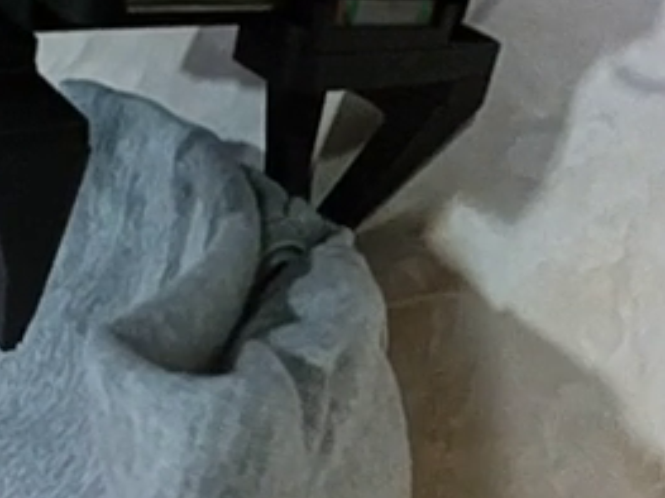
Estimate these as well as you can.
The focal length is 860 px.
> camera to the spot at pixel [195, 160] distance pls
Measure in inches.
9.0
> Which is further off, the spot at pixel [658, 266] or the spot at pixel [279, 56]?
spot at pixel [658, 266]
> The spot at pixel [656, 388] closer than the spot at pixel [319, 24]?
No.
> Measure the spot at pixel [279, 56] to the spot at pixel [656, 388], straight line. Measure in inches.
4.4
